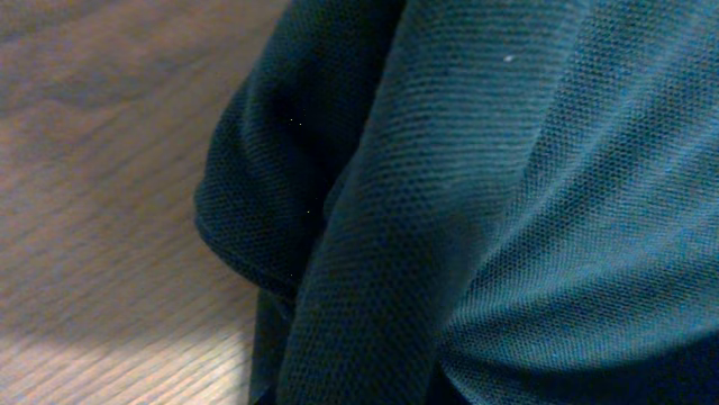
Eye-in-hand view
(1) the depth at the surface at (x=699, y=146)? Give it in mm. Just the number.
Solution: 88
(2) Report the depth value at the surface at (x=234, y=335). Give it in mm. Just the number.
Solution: 109
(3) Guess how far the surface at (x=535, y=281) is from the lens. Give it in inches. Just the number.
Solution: 3.6
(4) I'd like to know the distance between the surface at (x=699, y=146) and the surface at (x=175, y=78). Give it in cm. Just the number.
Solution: 13.3
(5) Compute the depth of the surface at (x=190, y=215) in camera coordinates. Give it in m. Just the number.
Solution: 0.102
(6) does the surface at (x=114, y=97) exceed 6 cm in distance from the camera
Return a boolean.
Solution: true
